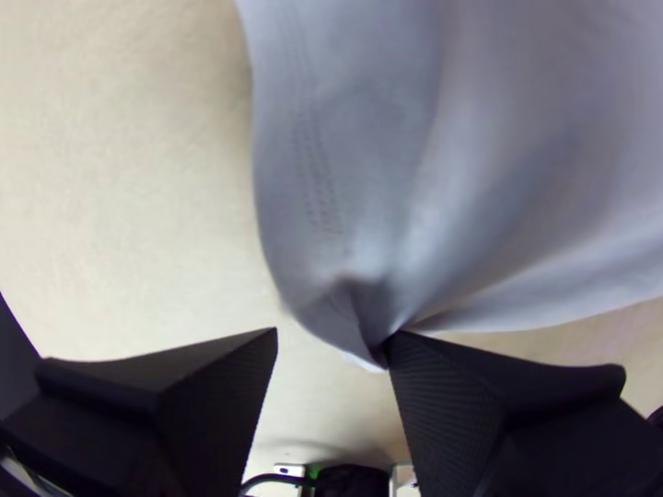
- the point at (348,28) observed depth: 69mm
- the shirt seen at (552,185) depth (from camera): 84mm
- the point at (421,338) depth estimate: 88mm
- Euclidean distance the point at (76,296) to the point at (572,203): 233mm
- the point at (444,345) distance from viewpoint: 78mm
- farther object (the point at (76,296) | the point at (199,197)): The point at (76,296)
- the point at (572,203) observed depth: 84mm
